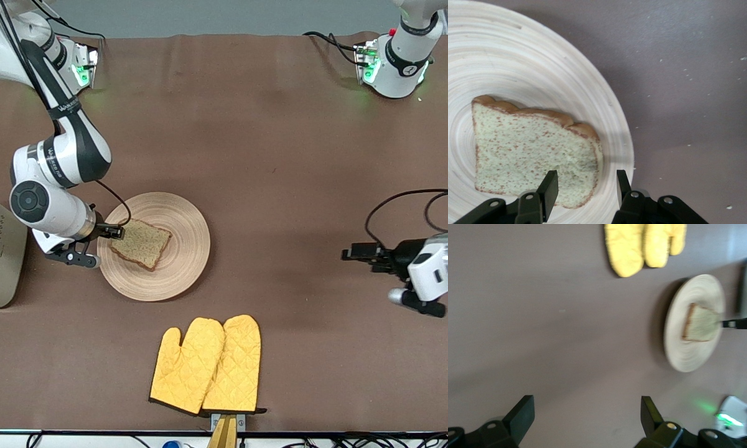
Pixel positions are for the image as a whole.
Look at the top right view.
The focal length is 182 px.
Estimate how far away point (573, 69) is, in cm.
16.6
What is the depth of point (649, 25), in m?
0.18
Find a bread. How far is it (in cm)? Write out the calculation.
Position in the image: (532, 145)
Edges: (475, 142), (602, 166)
Apparent size = √((602 - 475)² + (166 - 142)²) = 129 px
Physical size ≈ 13.3 cm
Distance = focal length · physical size / apparent size = 182 · 13.3 / 129 = 18.8 cm
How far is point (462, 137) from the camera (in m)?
0.21
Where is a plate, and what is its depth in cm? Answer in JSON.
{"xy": [518, 60], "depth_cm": 17.2}
